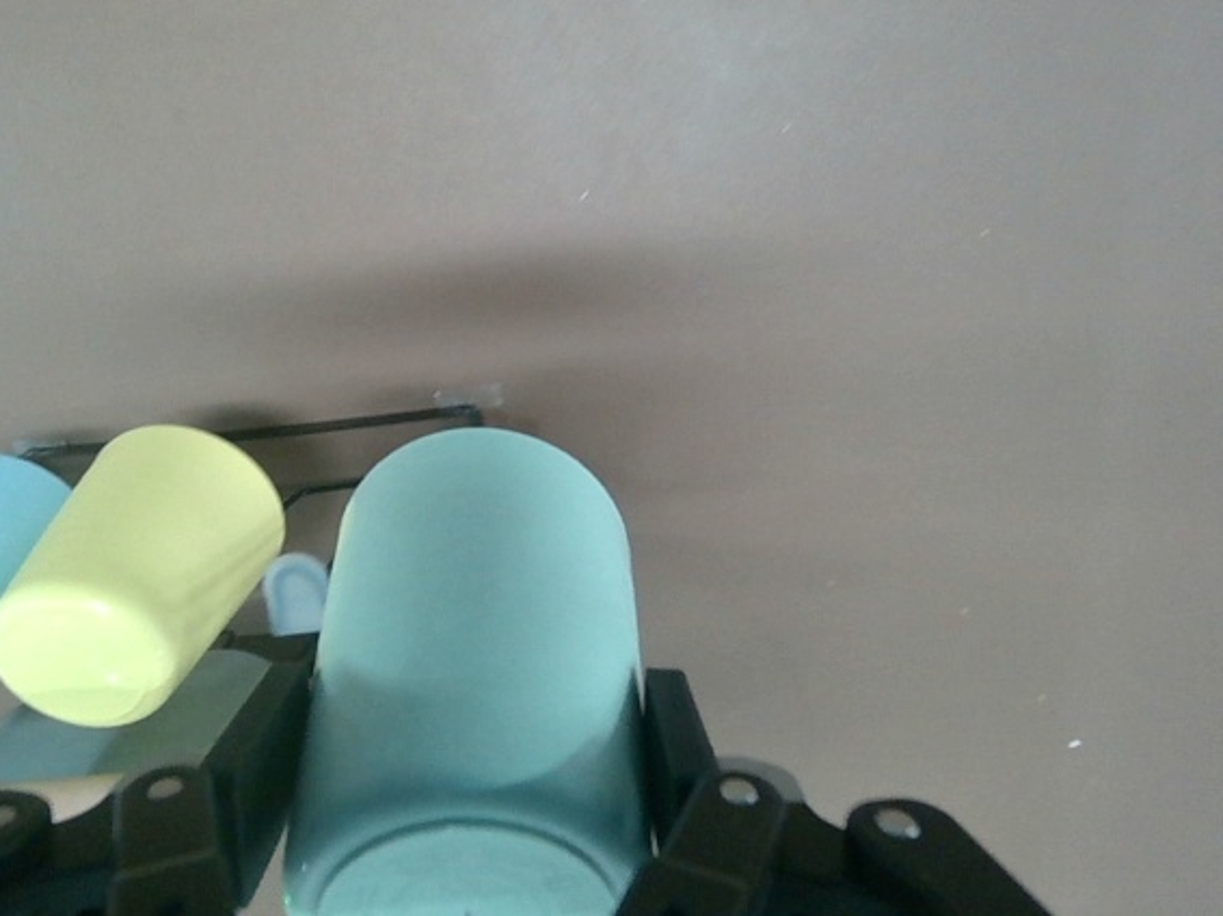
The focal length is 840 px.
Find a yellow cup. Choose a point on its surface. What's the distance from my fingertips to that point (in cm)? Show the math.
Where the fingertips would meet: pixel (481, 707), depth: about 16.4 cm
Yellow cup: pixel (169, 530), depth: about 26.6 cm
Ahead = object depth - fingertip depth = 26.6 - 16.4 = 10.2 cm
Right of the fingertips: about -10.6 cm
Down from the fingertips: about -1.9 cm
Straight-line distance = sqrt(ahead^2 + right^2 + down^2) = sqrt(10.2^2 + (-10.6)^2 + (-1.9)^2) = 14.8 cm
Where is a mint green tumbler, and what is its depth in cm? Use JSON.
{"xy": [472, 787], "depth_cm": 11.2}
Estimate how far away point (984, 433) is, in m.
0.38
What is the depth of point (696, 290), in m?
0.37
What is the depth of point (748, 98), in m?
0.35
